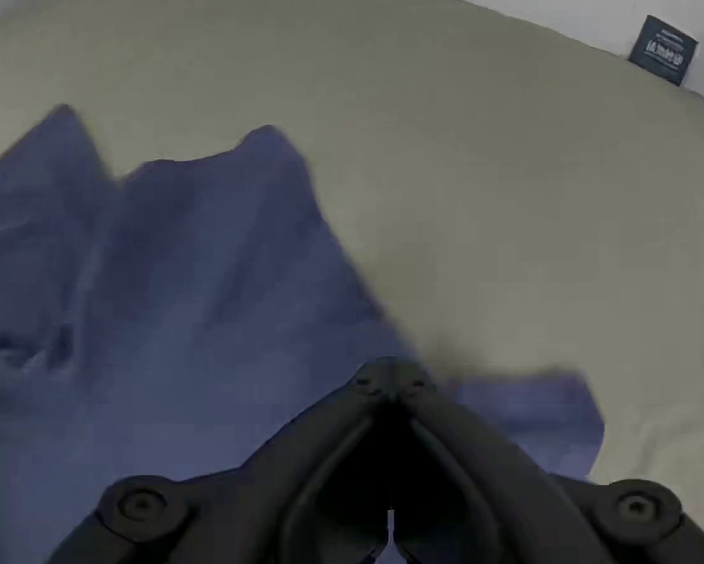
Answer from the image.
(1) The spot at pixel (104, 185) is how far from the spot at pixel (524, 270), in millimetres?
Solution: 305 millimetres.
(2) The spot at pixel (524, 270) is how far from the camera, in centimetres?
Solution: 22.6 centimetres.
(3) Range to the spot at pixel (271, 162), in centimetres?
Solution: 24.1 centimetres.
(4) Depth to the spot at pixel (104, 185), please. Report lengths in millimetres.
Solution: 220 millimetres.
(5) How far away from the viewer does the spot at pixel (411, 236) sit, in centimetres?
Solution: 22.9 centimetres.
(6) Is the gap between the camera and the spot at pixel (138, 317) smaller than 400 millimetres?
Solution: Yes.
